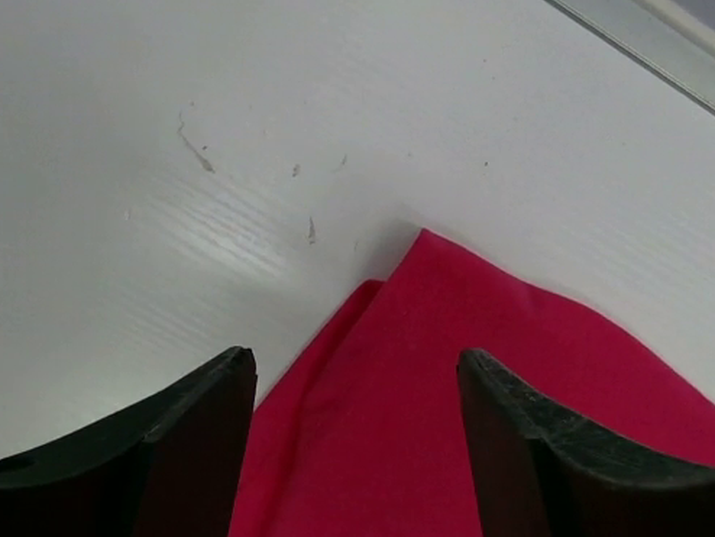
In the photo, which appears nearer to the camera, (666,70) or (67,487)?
(67,487)

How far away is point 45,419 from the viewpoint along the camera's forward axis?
229 mm

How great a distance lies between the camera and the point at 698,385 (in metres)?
0.248

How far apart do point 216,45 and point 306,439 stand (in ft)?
0.532

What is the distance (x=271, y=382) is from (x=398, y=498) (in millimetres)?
74

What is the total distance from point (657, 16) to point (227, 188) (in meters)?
0.197

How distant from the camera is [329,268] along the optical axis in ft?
0.773

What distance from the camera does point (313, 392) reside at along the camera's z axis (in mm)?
229

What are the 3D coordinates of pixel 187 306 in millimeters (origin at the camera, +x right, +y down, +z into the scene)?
(-69, 15, 232)

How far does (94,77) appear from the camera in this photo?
0.744 ft

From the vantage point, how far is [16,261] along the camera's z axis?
227mm

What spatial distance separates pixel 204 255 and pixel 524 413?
0.546 ft

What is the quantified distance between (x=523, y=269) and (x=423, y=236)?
4.7 centimetres

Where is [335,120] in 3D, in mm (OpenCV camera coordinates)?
(-9, -60, 234)

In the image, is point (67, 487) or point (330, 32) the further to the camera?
point (330, 32)

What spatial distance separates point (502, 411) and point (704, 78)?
0.729 ft

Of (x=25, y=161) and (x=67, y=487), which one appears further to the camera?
(x=25, y=161)

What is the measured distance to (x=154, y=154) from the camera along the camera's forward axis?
0.229m

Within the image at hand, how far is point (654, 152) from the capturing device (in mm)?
244

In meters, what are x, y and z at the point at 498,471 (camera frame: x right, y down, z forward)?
(0.025, 0.036, 0.098)

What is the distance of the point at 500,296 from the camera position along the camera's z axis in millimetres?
237
